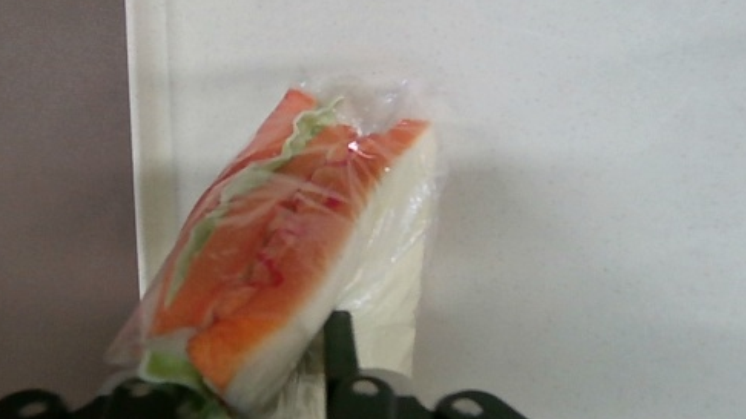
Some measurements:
Determine the left-right offset of the tray at 617,80 from the fingertips. [inches] Return JSON. Use signs: + is right.
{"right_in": 4.2}
For the fingers to point straight at the sandwich at 280,250, how much horizontal and vertical travel is needed, in inches? Return JSON. Use signs: + is right and down.
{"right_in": 0.2, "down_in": -1.4}
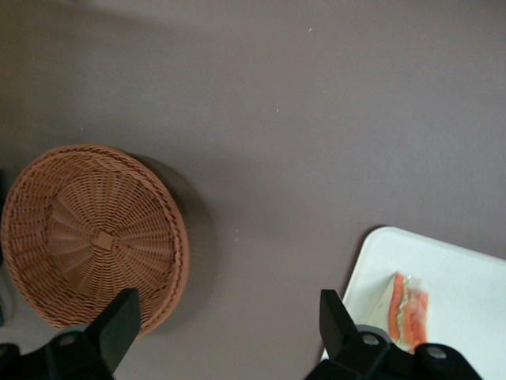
Determine the left-right offset of the sandwich at 409,310 from the fingertips. [inches] Return JSON. Positive means right.
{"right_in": 8.2}
